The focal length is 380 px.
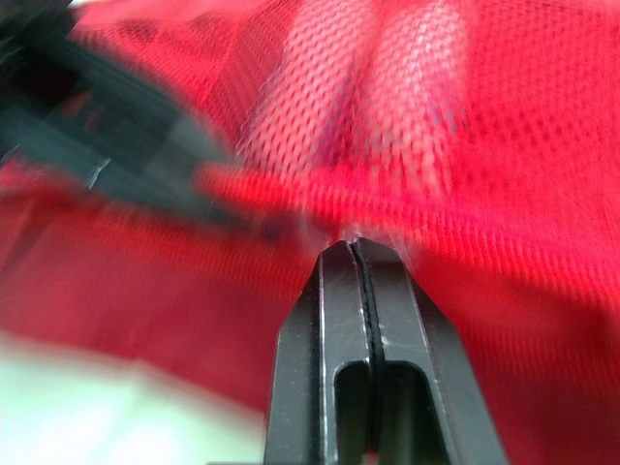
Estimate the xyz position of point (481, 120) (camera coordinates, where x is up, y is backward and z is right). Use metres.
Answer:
(0.031, -0.105, 0.048)

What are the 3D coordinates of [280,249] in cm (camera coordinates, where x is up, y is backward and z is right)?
(-0.6, -10.3, -0.9)

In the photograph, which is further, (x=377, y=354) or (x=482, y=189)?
(x=482, y=189)

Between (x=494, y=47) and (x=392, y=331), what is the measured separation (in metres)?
0.105

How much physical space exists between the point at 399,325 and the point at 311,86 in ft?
0.265

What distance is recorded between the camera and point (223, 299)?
10.9 cm

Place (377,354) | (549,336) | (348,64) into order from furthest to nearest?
(348,64), (549,336), (377,354)

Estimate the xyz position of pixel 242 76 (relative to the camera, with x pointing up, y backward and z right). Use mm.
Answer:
(51, -125, -23)

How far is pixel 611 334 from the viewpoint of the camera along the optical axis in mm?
80

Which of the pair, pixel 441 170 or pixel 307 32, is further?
pixel 307 32

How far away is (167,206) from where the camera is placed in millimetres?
101

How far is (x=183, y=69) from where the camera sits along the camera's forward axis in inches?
5.09

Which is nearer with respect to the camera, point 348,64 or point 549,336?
point 549,336

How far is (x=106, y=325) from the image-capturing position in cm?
11.7

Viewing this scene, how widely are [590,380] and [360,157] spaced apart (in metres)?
0.077

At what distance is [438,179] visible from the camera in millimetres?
90

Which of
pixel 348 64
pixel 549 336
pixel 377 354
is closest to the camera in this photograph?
pixel 377 354

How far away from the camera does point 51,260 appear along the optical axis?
125 millimetres

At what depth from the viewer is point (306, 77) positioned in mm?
117

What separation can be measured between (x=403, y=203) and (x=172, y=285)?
7.4 centimetres

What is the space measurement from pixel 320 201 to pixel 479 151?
45 millimetres

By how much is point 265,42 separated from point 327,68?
2.8 cm

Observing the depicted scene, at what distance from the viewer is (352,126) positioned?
0.343 feet
